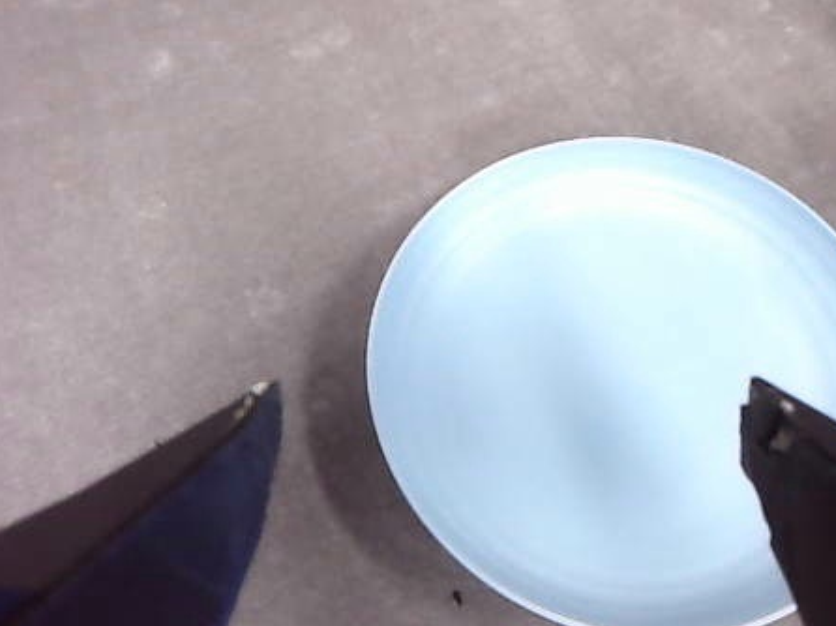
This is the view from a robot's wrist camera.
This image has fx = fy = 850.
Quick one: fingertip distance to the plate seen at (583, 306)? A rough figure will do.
roughly 22 centimetres
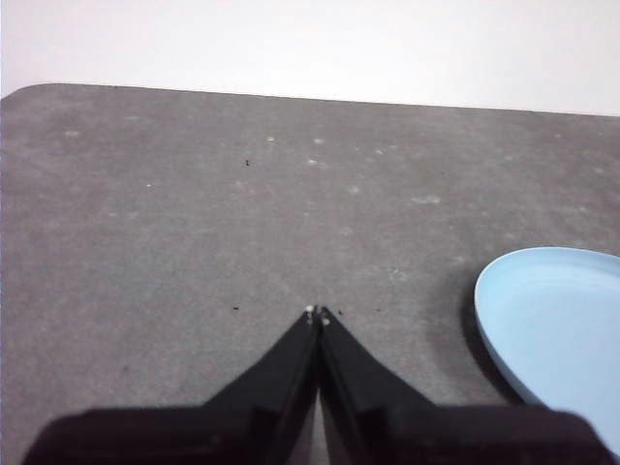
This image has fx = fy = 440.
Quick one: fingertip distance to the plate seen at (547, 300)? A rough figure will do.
roughly 27 centimetres
